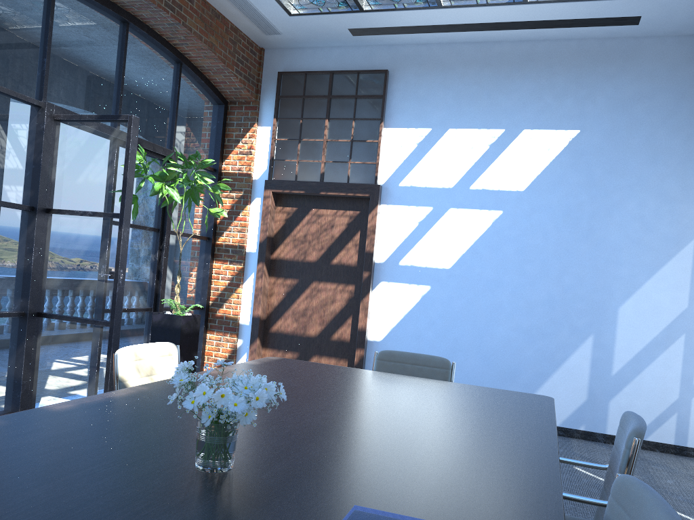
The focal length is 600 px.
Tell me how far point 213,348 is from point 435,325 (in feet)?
8.85

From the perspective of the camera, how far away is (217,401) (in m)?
1.57

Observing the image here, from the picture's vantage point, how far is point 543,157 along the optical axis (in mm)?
6135

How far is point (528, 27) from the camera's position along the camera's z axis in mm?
6581

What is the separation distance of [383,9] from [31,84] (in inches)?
127

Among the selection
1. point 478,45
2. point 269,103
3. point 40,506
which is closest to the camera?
point 40,506

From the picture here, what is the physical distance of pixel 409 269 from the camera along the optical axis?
21.5 feet

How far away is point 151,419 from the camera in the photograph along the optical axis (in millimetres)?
2166

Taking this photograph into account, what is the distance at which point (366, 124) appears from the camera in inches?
263

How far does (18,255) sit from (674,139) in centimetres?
592

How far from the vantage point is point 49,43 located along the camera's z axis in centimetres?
472

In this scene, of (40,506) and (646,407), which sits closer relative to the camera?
(40,506)

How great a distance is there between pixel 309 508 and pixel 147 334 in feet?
17.1

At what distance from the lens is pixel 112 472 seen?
1598 millimetres

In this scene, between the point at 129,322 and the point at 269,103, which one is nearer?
the point at 129,322

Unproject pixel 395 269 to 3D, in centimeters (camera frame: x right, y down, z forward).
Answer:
(53, -16, 660)

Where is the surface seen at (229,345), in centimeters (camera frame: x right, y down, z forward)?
(-140, 74, 716)

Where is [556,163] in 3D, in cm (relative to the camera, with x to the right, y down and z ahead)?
(213, -122, 609)

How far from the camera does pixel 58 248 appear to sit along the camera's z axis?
15.7 ft

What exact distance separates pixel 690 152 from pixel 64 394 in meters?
5.97

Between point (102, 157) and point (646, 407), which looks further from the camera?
point (646, 407)

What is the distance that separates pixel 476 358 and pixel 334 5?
3827 mm

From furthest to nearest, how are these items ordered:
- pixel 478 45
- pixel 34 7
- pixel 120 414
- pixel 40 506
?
pixel 478 45 > pixel 34 7 > pixel 120 414 > pixel 40 506
